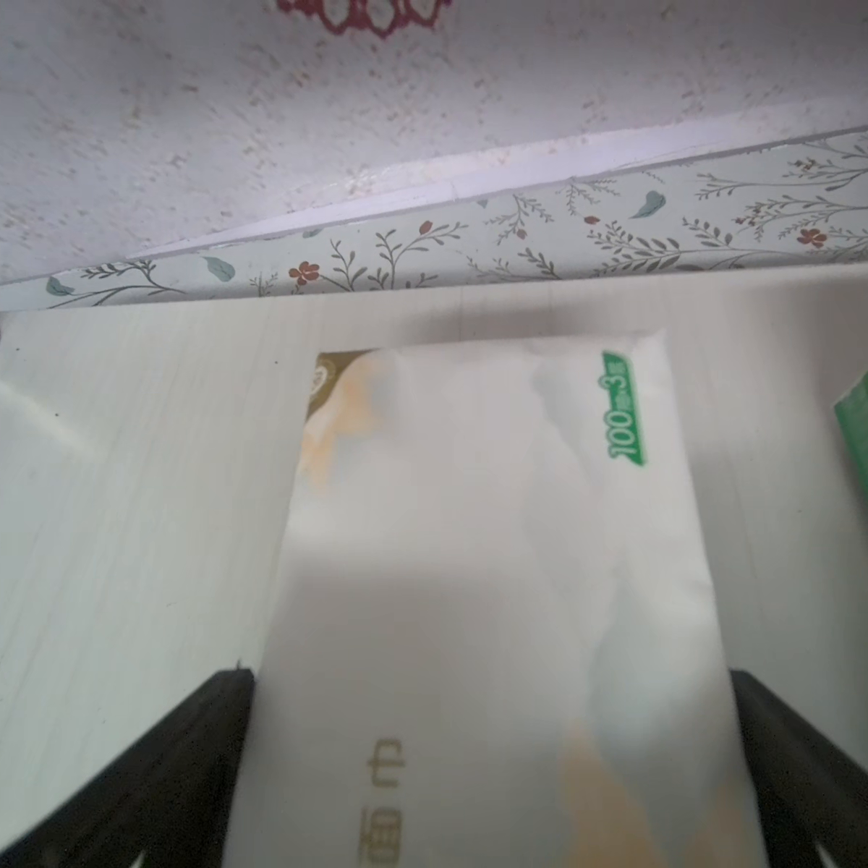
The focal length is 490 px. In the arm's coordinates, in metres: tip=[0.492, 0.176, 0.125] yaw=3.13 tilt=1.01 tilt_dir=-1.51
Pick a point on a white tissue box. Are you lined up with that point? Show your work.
White tissue box: at (490, 526)
Spot straight below the gripper: (501, 712)
Offset right in the picture ≈ 0.004 m
Offset up in the picture ≈ 0.028 m
Picture right, in the arm's axes = (cos(yaw), sin(yaw)) = (cos(3.13), sin(3.13)) = (-1.000, 0.012)
Picture up, in the arm's axes = (-sin(yaw), cos(yaw)) = (-0.012, -1.000)
Move = offset right × picture right + offset up × picture up = 0.004 × (-1.000, 0.012) + 0.028 × (-0.012, -1.000) = (-0.004, -0.028) m
New position = tip + move = (0.492, 0.176) + (-0.004, -0.028) = (0.488, 0.148) m
Length of the move = √((-0.004)² + (-0.028)²) = 0.028 m
Lined up (within 0.02 m)? 0.028 ≥ 0.02, so no
